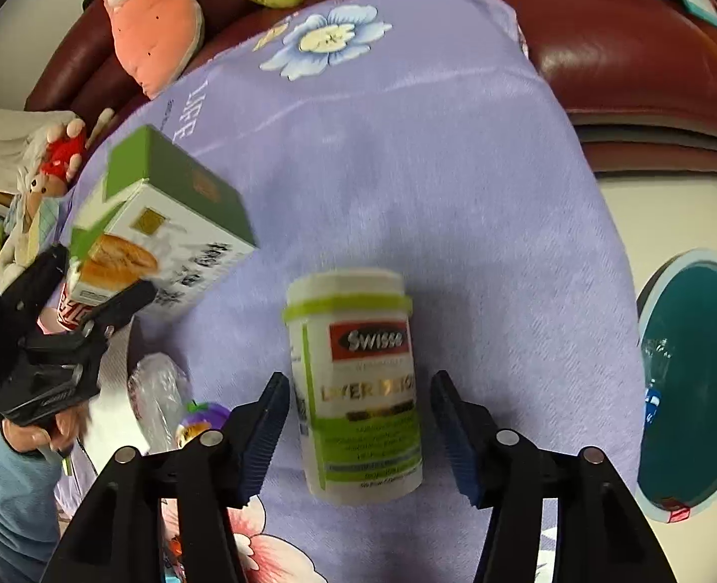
Operator: how far is point <543, 374> from point <405, 260> in real life
No need to be exact.
Robot: 9 cm
Operator: Which is further into the scene, point <209, 484> or point <313, 252>?
Robot: point <313, 252>
Operator: Less than 7 cm between the lens and point <315, 516>? (Y/N)
Robot: N
Operator: Which is closer: point <482, 65>, point <543, 374>?
Robot: point <543, 374>
Operator: Work out how far point <487, 134> is from the camera's viewpoint. No need to be exact.
Robot: 15 cm
Operator: Range to point <405, 260>? No need to be exact.
Robot: 15 cm
Operator: How far from point <209, 484> is point <487, 134>? No need to be exact.
Robot: 20 cm
Operator: In the actual world, point <315, 516> is how far from point <313, 252>? No need to be exact.
Robot: 15 cm
